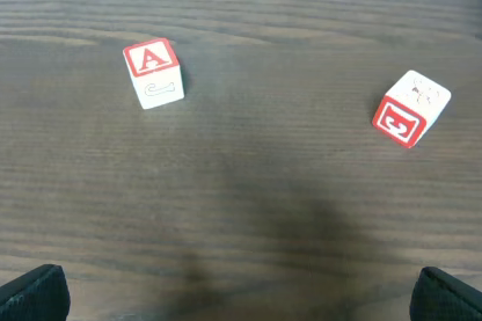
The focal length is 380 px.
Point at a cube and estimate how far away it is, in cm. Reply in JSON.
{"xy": [415, 100], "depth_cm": 22.1}
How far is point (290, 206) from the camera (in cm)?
21.5
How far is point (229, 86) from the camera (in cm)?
26.7
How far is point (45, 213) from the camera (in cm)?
21.1
